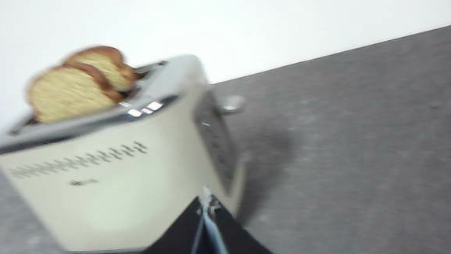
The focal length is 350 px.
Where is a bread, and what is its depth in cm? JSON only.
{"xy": [66, 94], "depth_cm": 36.0}
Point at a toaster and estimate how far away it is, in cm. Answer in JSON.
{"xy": [122, 185], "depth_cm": 35.2}
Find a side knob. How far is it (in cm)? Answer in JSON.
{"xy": [230, 104], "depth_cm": 39.2}
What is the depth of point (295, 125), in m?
0.55
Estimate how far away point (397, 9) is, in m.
0.65
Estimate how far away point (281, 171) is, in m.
0.46
